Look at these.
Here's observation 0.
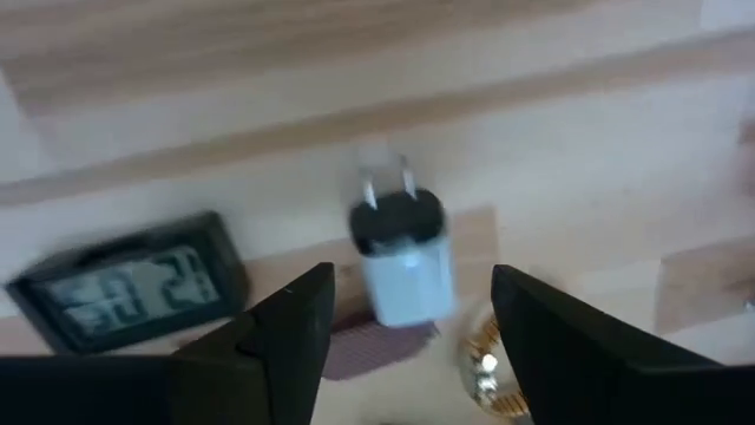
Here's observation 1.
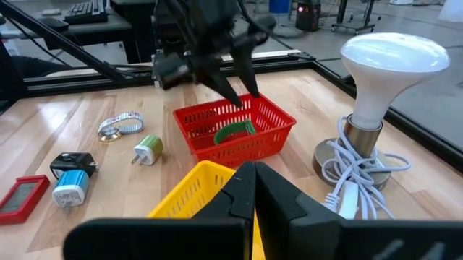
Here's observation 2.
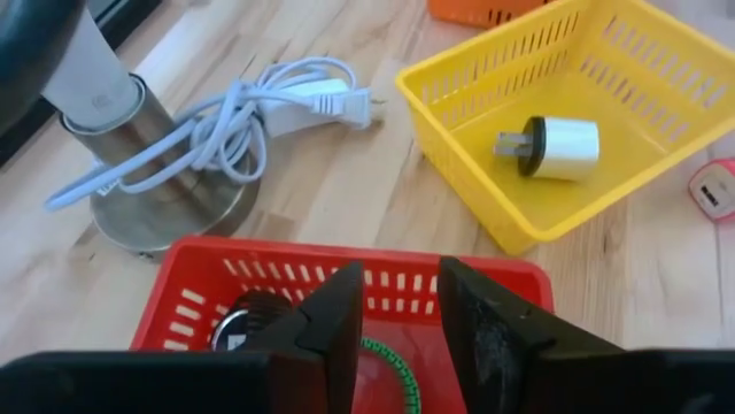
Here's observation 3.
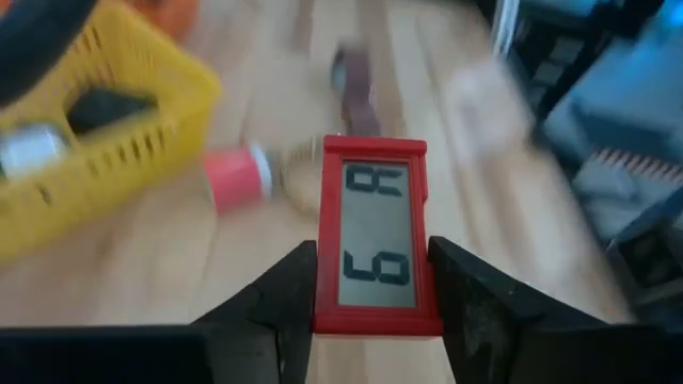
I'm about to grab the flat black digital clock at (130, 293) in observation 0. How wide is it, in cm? about 3.6 centimetres
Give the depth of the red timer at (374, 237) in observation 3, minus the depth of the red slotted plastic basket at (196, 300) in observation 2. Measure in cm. -6.1 centimetres
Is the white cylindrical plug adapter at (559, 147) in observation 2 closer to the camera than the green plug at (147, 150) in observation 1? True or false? true
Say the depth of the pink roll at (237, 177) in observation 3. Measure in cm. about 19.6 centimetres
